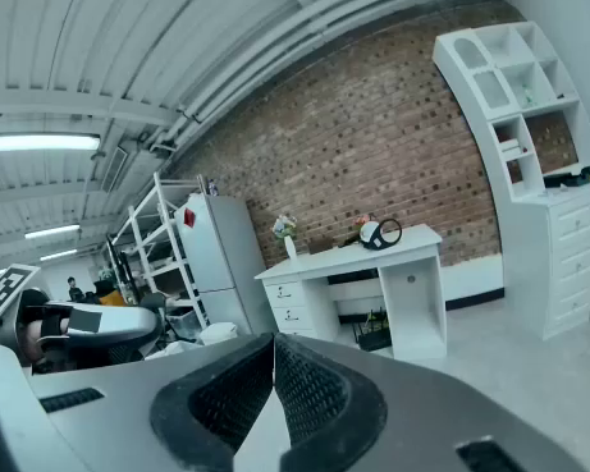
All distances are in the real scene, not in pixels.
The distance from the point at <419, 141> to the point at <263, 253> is one hundred seventy-three centimetres.
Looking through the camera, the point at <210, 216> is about one hundred forty-eight centimetres away.
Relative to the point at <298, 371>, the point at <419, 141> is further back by one hundred eighteen centimetres.
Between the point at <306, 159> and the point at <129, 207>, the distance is two hundred thirty-five centimetres.
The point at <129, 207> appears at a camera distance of two hundred seven centimetres.
